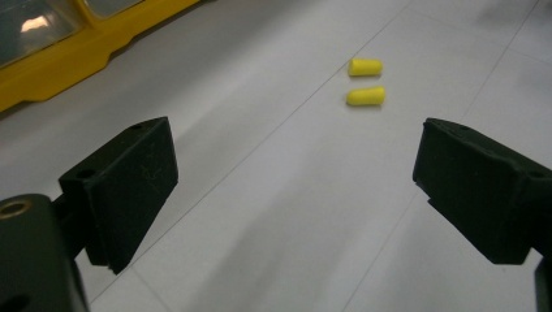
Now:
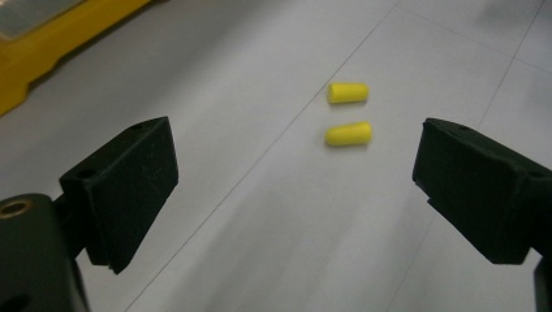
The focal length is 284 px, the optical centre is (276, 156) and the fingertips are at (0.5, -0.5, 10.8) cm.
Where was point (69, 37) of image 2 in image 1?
[145, 19]
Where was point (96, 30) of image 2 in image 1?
[164, 16]
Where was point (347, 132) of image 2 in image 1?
[365, 93]
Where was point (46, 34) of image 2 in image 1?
[129, 15]
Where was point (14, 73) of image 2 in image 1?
[103, 43]
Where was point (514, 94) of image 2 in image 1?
[507, 76]
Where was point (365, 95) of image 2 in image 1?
[379, 69]
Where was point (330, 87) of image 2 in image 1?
[350, 62]
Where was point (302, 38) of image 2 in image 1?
[327, 29]
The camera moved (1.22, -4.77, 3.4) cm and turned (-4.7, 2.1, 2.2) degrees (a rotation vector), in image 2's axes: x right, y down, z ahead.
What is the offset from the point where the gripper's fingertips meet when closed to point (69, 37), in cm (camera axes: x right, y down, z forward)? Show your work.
Same point in image 1: (145, 19)
Lens distortion: small
Without the rotation = (145, 19) rotated by (4.7, -2.1, -2.2) degrees = (120, -8)
Shift in x = 120 - 69 = 51 px
Pixels from centre = 120 - 276 = -156 px
Depth = (focal length * move right - pixels from centre * move ahead) / shift = (284 * 1.22 - (-156) * 3.4) / 51 = (346.48 - (-530.4)) / 51 = 876.88 / 51 = 17.2 cm
Right of the camera ~ -12.7 cm
Down from the camera ~ -7.3 cm
From the fingertips = (right, down, depth) - fingertips = (-12.7, -7.3, 17.2) - (0.5, -0.5, 10.8) = (-13.2, -6.8, 6.4) cm
Between the fingers? no
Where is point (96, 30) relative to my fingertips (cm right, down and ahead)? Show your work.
Same point in image 1: (164, 16)
Lens distortion: small
Without the rotation = (164, 16) rotated by (4.7, -2.1, -2.2) degrees = (140, -12)
Shift in x = 140 - 96 = 44 px
Pixels from centre = 140 - 276 = -136 px
Depth = (focal length * move right - pixels from centre * move ahead) / shift = (284 * 1.22 - (-136) * 3.4) / 44 = (346.48 - (-462.4)) / 44 = 808.88 / 44 = 18.4 cm
Right of the camera ~ -11.8 cm
Down from the camera ~ -8.3 cm
From the fingertips = (right, down, depth) - fingertips = (-11.8, -8.3, 18.4) - (0.5, -0.5, 10.8) = (-12.3, -7.8, 7.6) cm
Between the fingers? no
